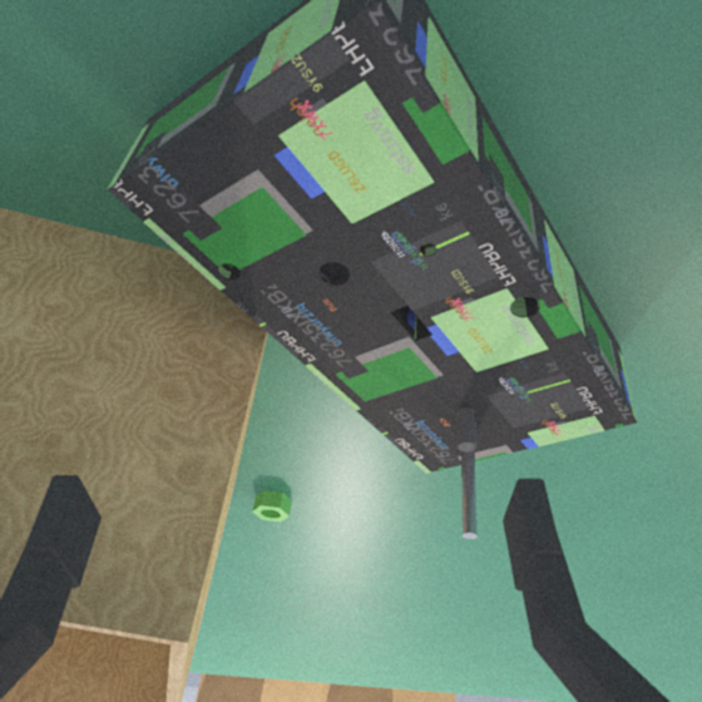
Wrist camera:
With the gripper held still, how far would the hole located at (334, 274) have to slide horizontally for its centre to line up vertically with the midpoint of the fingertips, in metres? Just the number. 0.003
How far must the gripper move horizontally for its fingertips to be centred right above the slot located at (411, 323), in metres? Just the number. 0.031
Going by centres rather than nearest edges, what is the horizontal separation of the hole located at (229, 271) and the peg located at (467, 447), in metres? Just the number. 0.099
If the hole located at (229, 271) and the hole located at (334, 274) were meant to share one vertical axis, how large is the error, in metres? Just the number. 0.031
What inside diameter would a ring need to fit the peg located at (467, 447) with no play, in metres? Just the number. 0.006
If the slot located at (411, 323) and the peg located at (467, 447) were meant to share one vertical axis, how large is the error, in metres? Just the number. 0.051
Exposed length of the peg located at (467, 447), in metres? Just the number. 0.015
